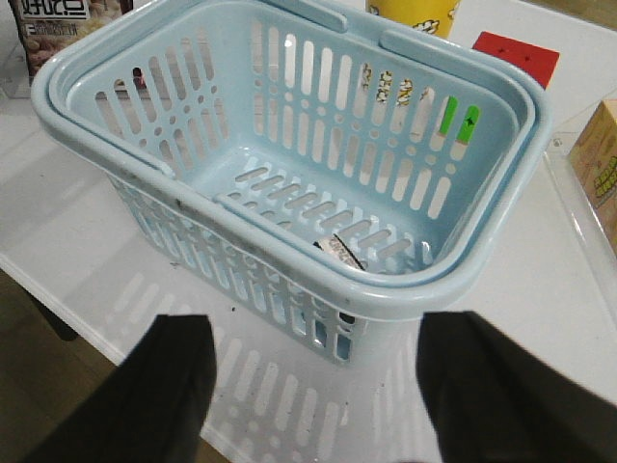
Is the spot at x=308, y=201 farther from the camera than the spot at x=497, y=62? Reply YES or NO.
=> YES
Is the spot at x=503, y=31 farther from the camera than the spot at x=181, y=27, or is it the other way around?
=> the spot at x=503, y=31
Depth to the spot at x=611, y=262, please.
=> about 0.464 meters
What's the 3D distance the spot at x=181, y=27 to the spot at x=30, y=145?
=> about 0.266 meters
